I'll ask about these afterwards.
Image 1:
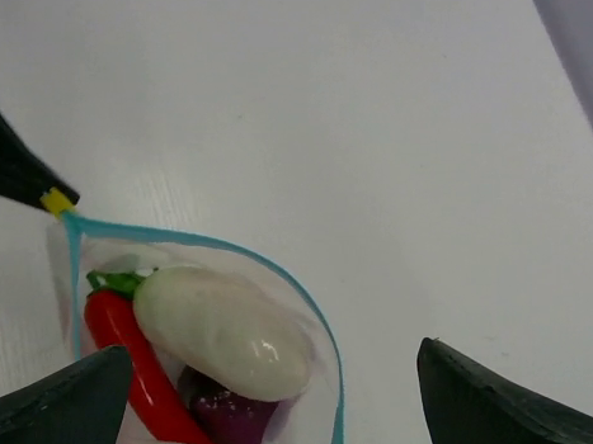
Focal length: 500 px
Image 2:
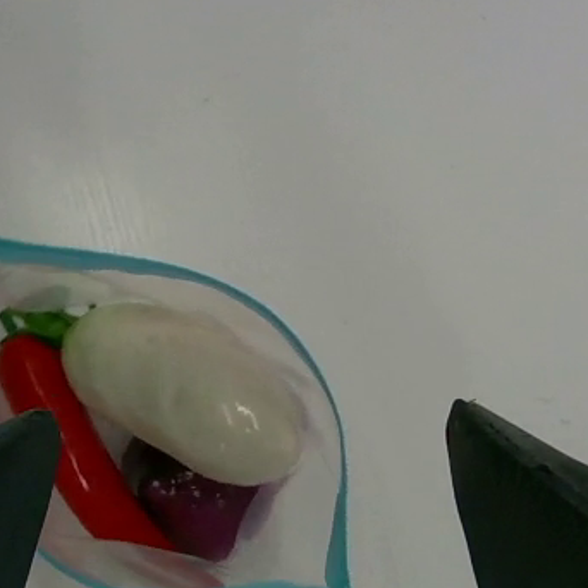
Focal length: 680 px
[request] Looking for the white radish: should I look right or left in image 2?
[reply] left
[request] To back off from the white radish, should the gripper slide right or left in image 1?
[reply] right
